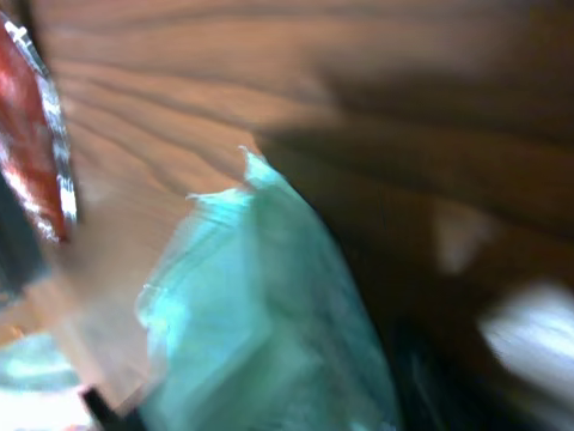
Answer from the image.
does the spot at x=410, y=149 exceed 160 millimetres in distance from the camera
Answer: nope
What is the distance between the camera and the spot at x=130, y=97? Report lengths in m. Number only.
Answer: 0.157
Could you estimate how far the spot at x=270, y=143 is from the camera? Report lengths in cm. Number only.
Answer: 10.6
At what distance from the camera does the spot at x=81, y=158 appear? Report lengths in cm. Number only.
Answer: 23.1
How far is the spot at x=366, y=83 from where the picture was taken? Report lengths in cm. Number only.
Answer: 7.9
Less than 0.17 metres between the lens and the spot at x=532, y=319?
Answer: yep
